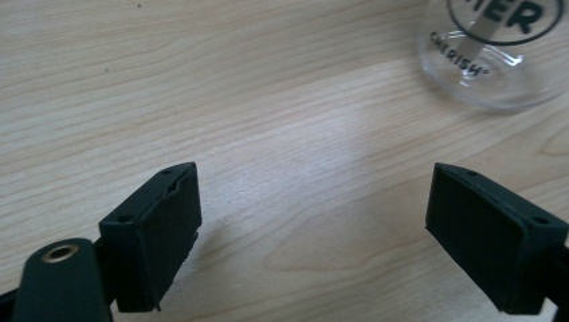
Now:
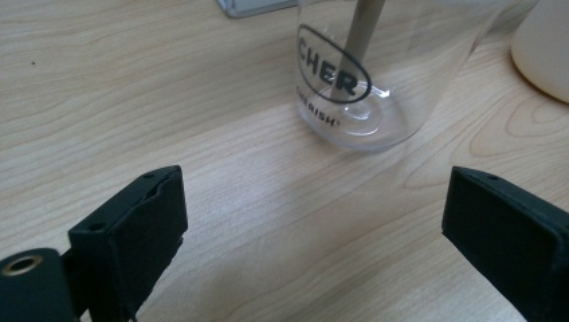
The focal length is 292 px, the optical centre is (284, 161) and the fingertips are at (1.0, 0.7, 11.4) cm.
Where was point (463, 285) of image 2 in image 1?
out of view
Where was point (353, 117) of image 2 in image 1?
[505, 65]
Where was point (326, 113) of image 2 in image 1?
[473, 60]
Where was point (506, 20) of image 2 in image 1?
out of view
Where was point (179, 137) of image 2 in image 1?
[289, 84]
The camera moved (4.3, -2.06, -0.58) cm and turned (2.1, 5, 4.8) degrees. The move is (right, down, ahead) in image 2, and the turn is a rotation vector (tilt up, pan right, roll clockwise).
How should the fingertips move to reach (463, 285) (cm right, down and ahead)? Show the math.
In image 1: out of view, so can't triangulate
Depth ≈ 12.0 cm
Right of the camera = (x - centre x) · depth / focal length = (463 - 284) · 12.0 / 292 = 7.4 cm
Down from the camera = (y - centre y) · depth / focal length = (285 - 161) · 12.0 / 292 = 5.1 cm
Offset = (right, down, depth) - fingertips = (7.4, 5.1, 12.0) - (1.0, 0.7, 11.4) = (6.4, 4.4, 0.6) cm
If I closed now, would that point be between the fingertips? no
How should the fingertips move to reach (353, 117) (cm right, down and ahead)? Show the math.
In image 1: (505, 65)
Lens distortion: small
Corrected for the turn = (505, 65) rotated by (-2.1, -5, -4.8) degrees = (458, 66)
Disparity in x = 458 - 353 = 105 px
Pixels from centre = 458 - 284 = 174 px
Depth = (focal length · move right - pixels from centre · move ahead) / disparity = (292 · 4.3 - 174 · (-0.58)) / 105 = (1255.6 - (-100.92)) / 105 = 1356.52 / 105 = 12.9 cm
Right of the camera = (x - centre x) · depth / focal length = (353 - 284) · 12.9 / 292 = 3.0 cm
Down from the camera = (y - centre y) · depth / focal length = (117 - 161) · 12.9 / 292 = -1.9 cm
Offset = (right, down, depth) - fingertips = (3.0, -1.9, 12.9) - (1.0, 0.7, 11.4) = (2.0, -2.6, 1.5) cm
If I closed now, would that point be between the fingertips? no
